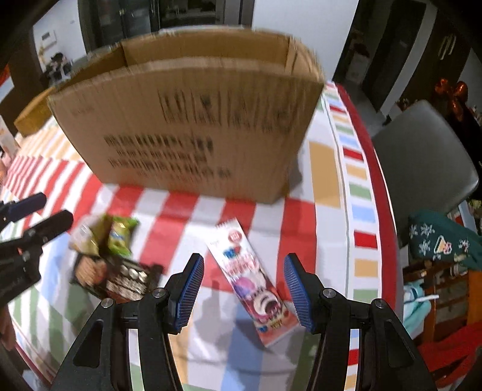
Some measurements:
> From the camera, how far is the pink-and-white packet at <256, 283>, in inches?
6.2 inches from the camera.
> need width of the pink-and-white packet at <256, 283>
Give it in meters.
Close to 0.034 meters.
